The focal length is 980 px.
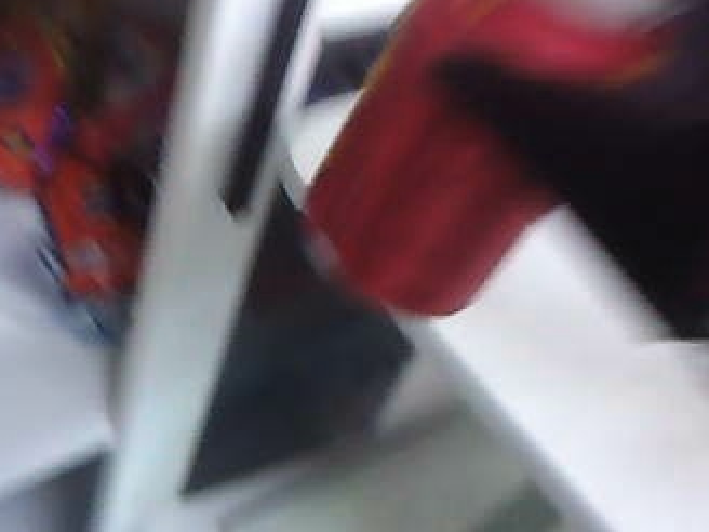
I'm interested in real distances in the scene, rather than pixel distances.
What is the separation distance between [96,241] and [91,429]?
140 mm

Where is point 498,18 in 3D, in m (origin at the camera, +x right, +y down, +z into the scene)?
(0.033, -0.058, 0.233)

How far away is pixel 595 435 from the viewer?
418 mm

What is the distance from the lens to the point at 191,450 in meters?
0.728

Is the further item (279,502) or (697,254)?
(279,502)

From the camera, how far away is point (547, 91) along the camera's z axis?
0.758 ft

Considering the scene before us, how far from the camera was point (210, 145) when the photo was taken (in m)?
0.491

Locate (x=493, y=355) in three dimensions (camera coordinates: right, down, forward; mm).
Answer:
(60, 39, 433)

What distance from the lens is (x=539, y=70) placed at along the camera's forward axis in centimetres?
23.2

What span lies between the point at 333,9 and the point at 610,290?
0.192 metres

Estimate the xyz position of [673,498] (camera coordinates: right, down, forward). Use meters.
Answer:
(0.127, 0.093, 0.407)

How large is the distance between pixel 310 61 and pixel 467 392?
0.186 meters

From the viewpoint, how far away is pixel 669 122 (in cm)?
21.6

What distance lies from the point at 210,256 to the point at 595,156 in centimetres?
36.1

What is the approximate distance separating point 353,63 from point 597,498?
0.843ft

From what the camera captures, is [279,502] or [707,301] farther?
[279,502]

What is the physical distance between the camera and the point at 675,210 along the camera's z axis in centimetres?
22.5

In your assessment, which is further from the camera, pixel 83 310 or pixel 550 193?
pixel 83 310

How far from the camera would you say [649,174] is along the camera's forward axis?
0.739 feet

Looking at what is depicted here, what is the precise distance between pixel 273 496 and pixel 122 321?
0.636 feet

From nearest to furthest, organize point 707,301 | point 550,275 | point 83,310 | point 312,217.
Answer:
point 707,301 → point 312,217 → point 550,275 → point 83,310

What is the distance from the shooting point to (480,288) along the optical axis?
0.288 meters

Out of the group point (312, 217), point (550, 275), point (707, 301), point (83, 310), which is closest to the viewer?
point (707, 301)
